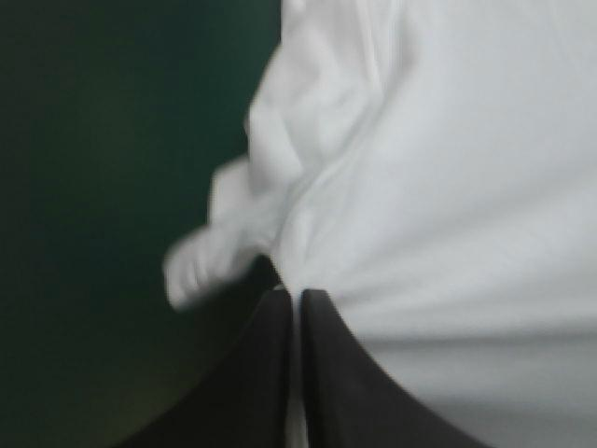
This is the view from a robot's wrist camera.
The range from the camera to the teal-green cover at column 93, row 188 is 277 millimeters.
The teal-green cover at column 93, row 188 and the spot at pixel column 54, row 111 sit about 56 millimeters from each other.
From the viewpoint of this photo, the spot at pixel column 54, row 111 is 287 millimeters away.
Looking at the spot at pixel column 90, row 66 and the spot at pixel column 323, row 419, what sits nearer the lens is the spot at pixel column 323, row 419.
Looking through the camera, the spot at pixel column 104, row 256 is about 269 millimeters away.
